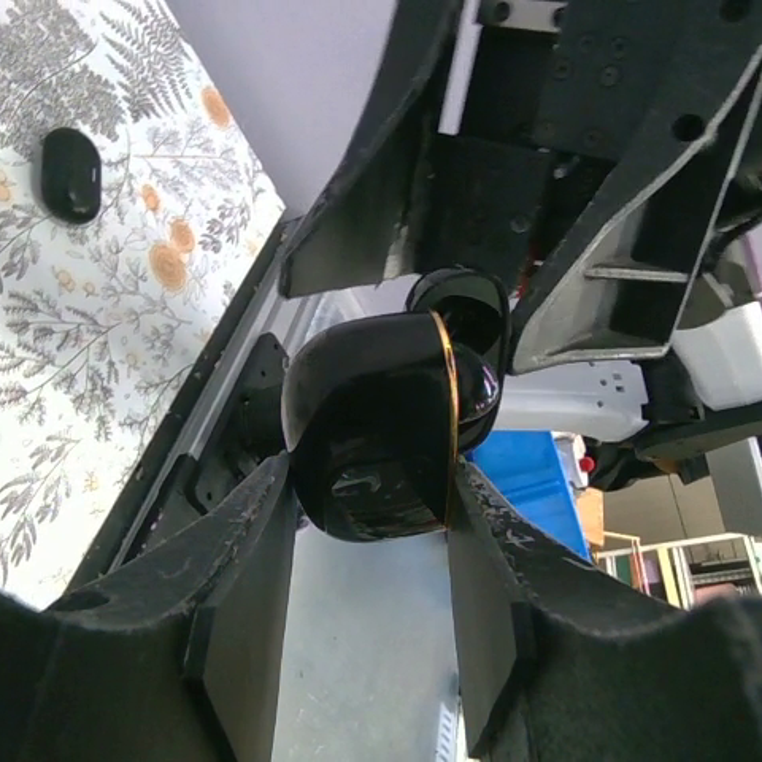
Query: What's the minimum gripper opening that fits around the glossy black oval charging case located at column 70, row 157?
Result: 0.037 m.
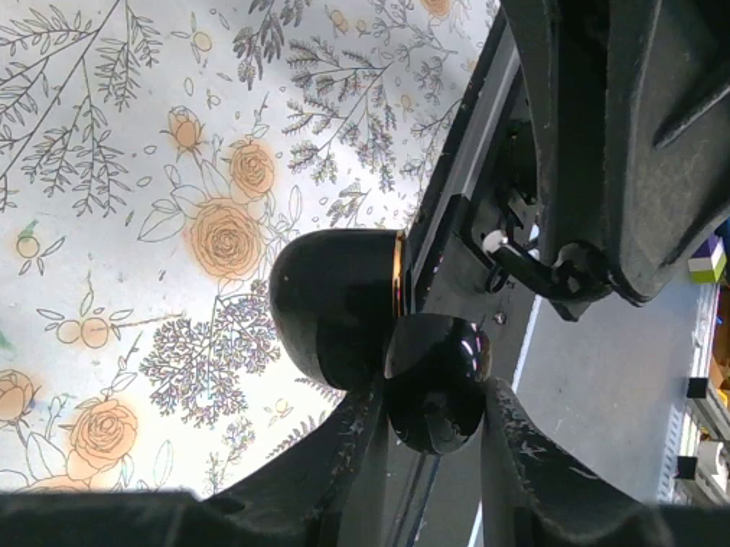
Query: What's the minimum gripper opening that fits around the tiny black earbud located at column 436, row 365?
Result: 0.019 m.
